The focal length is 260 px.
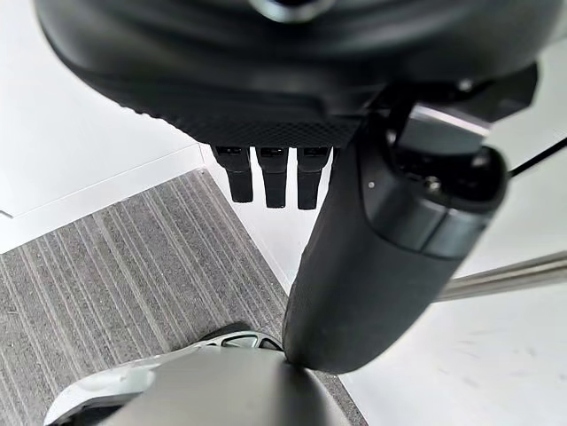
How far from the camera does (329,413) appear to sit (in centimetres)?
7.2

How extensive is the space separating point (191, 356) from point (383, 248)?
135 mm

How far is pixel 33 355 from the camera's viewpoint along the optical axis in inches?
20.26

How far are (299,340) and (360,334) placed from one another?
0.02 meters

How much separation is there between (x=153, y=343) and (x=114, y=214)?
31.5cm

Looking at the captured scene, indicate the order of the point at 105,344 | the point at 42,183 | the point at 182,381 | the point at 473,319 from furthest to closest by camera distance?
1. the point at 105,344
2. the point at 42,183
3. the point at 473,319
4. the point at 182,381

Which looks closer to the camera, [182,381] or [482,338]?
[182,381]

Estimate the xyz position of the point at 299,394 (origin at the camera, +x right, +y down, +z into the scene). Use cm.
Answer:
(0.1, 4.8, 7.5)

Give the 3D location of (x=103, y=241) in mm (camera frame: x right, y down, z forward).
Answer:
(-444, 36, 608)

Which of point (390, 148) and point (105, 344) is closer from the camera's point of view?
point (390, 148)

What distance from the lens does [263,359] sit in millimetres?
91

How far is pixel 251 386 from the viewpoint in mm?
78

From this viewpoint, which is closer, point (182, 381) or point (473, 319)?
point (182, 381)

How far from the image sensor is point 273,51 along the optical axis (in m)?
0.04

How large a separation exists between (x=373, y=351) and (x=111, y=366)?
662 mm

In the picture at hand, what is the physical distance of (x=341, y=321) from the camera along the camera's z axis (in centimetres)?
6.1

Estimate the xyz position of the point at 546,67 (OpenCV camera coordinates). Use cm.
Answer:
(11.0, -6.9, 11.3)

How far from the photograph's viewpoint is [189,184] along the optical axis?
0.69 m

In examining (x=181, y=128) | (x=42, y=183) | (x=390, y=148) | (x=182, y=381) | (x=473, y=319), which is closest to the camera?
(x=390, y=148)

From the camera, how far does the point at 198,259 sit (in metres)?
0.63

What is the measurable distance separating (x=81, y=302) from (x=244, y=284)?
343mm

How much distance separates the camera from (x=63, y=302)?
1.823 ft

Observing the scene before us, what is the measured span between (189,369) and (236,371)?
0.142 feet
